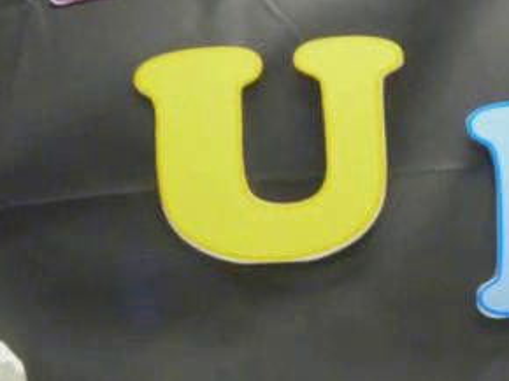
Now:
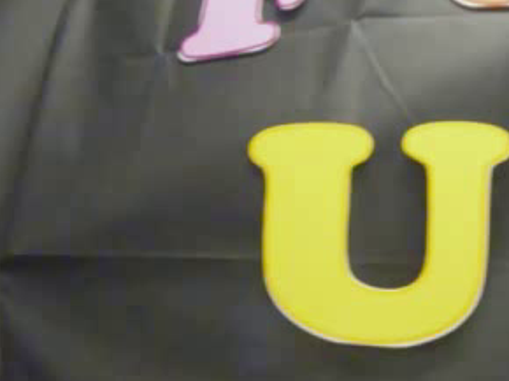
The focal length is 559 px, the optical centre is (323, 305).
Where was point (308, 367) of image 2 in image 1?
[215, 293]
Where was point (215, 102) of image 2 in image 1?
[93, 40]
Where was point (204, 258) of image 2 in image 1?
[95, 197]
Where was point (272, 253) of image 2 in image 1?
[167, 179]
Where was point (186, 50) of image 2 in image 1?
out of view
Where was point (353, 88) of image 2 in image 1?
[238, 13]
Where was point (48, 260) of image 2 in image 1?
out of view
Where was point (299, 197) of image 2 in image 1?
[190, 121]
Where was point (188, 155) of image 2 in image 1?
[68, 95]
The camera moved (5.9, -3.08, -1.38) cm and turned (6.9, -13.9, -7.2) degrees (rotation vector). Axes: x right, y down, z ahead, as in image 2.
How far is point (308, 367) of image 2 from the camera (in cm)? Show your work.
In image 1: (215, 293)
Lens distortion: too large to triangulate
Depth by eye ≈ 77.1 cm
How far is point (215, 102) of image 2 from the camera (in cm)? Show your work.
In image 1: (93, 40)
Lens distortion: too large to triangulate
Depth by eye ≈ 83.4 cm
